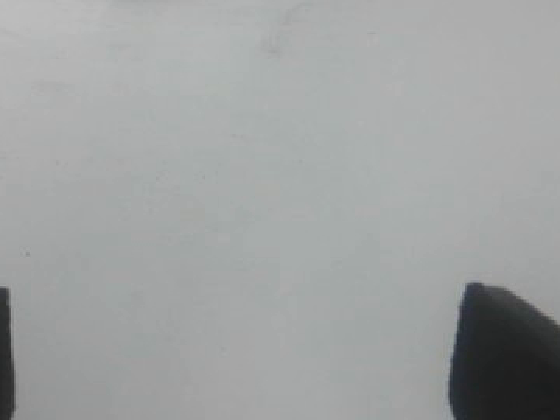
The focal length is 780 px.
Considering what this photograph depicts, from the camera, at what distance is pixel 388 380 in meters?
0.373

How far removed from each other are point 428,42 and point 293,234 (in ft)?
0.574

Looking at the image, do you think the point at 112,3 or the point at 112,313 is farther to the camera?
the point at 112,3

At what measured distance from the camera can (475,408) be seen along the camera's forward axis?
0.117m

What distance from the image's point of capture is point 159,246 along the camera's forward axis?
0.409m

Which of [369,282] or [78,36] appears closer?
[369,282]

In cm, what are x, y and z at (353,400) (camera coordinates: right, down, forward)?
(3.3, 8.6, 36.8)

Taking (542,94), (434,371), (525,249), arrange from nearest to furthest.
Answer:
1. (434,371)
2. (525,249)
3. (542,94)

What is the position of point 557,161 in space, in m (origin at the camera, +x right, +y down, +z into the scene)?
(0.157, -0.029, 0.454)

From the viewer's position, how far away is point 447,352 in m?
0.383

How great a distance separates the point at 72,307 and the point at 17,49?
0.194 meters

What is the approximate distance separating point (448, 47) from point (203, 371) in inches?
10.48

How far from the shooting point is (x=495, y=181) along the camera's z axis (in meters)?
0.443

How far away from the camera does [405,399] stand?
36.9 cm

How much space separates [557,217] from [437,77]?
0.376ft

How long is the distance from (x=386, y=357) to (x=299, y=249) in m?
0.070

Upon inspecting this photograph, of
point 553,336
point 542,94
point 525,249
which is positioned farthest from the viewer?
point 542,94

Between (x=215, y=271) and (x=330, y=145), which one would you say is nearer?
(x=215, y=271)

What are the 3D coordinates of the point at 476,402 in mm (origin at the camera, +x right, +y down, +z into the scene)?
(28, 27, 116)

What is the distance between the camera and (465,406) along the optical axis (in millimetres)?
121

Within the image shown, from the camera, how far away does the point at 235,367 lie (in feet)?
1.226

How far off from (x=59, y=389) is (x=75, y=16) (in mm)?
259

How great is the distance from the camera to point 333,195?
1.417ft
